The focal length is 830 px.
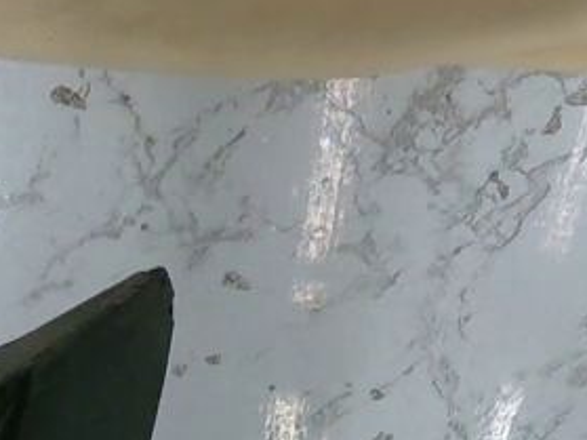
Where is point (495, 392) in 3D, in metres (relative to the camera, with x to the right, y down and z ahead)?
(0.087, 0.074, 0.351)

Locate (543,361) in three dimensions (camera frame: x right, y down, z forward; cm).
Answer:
(10.8, 6.1, 34.8)

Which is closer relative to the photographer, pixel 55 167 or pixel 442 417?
pixel 55 167

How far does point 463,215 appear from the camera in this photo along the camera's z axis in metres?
0.304

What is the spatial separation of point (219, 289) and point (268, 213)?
3.3 centimetres

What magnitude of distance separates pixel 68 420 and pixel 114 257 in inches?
6.95

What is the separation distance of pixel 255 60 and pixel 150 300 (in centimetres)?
10.8

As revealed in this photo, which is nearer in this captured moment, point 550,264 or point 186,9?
point 186,9

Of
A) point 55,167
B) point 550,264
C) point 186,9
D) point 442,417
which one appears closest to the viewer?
point 186,9

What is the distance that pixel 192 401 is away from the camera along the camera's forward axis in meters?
0.318

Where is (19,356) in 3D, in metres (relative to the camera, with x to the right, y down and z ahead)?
(-0.033, 0.017, 0.108)

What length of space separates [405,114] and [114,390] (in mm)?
177

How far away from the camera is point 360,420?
341mm

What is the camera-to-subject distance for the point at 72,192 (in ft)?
0.883

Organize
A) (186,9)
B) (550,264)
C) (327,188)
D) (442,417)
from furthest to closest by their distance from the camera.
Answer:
(442,417) > (550,264) > (327,188) > (186,9)

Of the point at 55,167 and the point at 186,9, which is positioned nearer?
the point at 186,9

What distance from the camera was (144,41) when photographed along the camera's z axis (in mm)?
222

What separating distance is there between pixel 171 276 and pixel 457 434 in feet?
0.495

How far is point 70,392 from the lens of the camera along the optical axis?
0.359 feet

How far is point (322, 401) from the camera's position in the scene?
33.2 centimetres

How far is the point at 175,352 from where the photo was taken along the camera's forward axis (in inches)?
12.04

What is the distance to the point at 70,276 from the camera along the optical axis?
0.929 ft

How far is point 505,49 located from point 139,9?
109 millimetres
